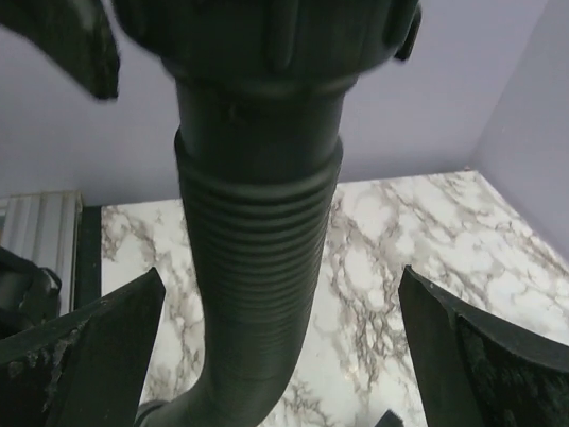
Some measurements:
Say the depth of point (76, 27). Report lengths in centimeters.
6.3 cm.
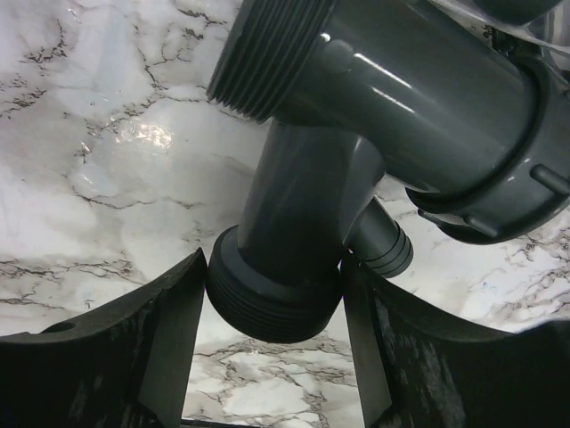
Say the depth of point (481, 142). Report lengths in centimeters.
9.0 cm.
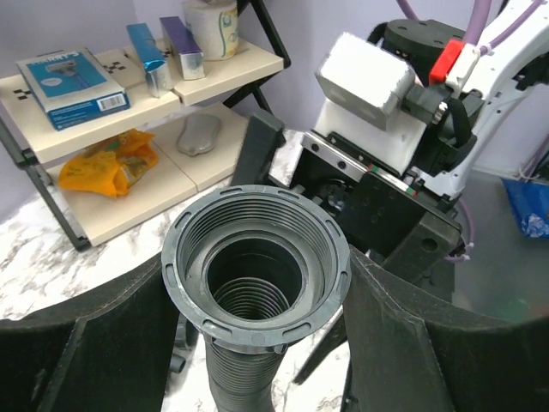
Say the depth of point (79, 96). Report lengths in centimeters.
50.1 cm.
